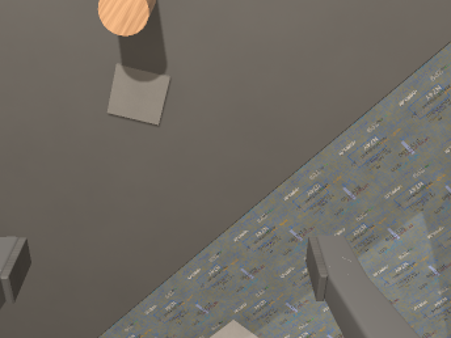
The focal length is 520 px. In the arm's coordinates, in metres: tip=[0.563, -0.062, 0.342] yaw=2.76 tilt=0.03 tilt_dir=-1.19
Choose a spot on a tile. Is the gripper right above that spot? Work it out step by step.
Tile: pixel (138, 93)
Where the gripper would land: (196, 8)
Offset right in the image ≈ -0.055 m
Offset up in the image ≈ -0.079 m
Image right, in the arm's axes = (cos(yaw), sin(yaw)) = (cos(2.76), sin(2.76)) = (-0.928, 0.372)
Image up, in the arm's axes = (-sin(yaw), cos(yaw)) = (-0.372, -0.928)
Move = offset right × image right + offset up × image up = -0.055 × (-0.928, 0.372) + (-0.079) × (-0.372, -0.928) = (0.080, 0.053) m
New position = tip + move = (0.563, -0.062) + (0.080, 0.053) = (0.643, -0.009) m
Length of the move = √(0.080² + 0.053²) = 0.096 m
Lined up (within 0.02 m)? 0.096 ≥ 0.02, so no
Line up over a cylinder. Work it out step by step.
Cylinder: pixel (127, 3)
Where the gripper would land: (196, 8)
Offset right in the image ≈ -0.049 m
Offset up in the image ≈ 0.018 m
Image right, in the arm's axes = (cos(yaw), sin(yaw)) = (cos(2.76), sin(2.76)) = (-0.928, 0.372)
Image up, in the arm's axes = (-sin(yaw), cos(yaw)) = (-0.372, -0.928)
Move = offset right × image right + offset up × image up = -0.049 × (-0.928, 0.372) + 0.018 × (-0.372, -0.928) = (0.039, -0.035) m
New position = tip + move = (0.563, -0.062) + (0.039, -0.035) = (0.602, -0.097) m
Length of the move = √(0.039² + (-0.035)²) = 0.052 m
Lined up before moving (within 0.02 m)? 0.052 ≥ 0.02, so no
